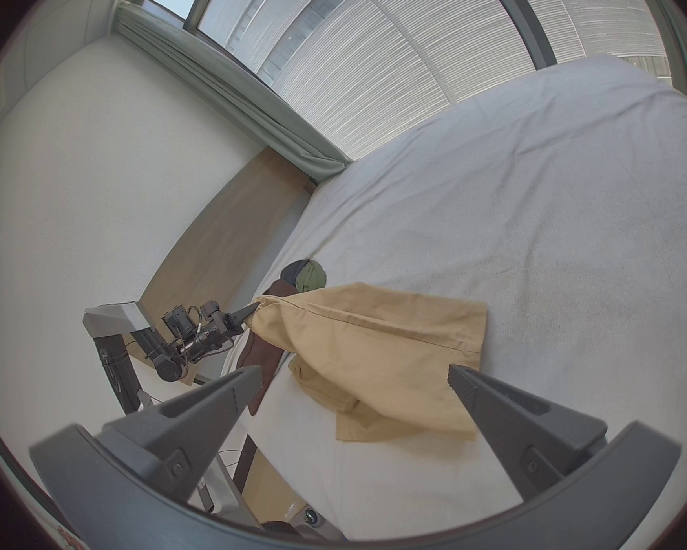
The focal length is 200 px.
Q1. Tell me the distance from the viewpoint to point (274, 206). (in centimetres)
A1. 121.8 centimetres

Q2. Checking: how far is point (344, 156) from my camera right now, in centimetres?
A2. 123.1 centimetres

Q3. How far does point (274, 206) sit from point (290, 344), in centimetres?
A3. 106.4 centimetres

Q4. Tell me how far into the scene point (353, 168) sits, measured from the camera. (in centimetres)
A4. 112.1 centimetres

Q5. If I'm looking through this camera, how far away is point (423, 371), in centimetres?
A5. 22.0 centimetres

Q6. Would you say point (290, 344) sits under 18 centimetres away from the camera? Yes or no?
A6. no

